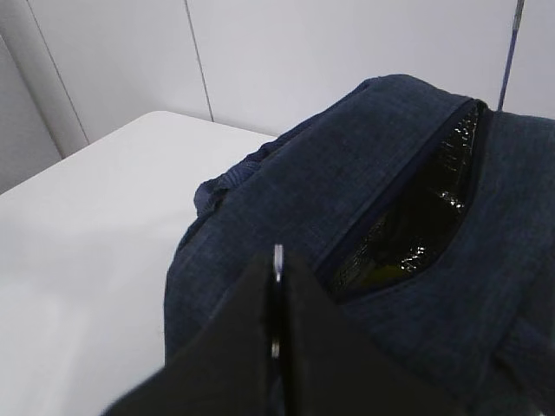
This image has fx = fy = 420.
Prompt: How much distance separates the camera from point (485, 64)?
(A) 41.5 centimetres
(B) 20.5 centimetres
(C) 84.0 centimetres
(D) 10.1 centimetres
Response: A

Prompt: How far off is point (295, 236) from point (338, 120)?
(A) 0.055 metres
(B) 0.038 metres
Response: A

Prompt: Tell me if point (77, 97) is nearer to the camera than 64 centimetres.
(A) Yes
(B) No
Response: B

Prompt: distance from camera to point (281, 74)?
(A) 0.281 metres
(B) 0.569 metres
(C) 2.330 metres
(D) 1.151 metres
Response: B

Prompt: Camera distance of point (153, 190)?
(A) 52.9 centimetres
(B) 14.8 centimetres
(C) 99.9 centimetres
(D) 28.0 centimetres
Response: A

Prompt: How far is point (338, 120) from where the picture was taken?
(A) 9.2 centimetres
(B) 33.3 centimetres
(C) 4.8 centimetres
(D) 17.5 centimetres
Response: D

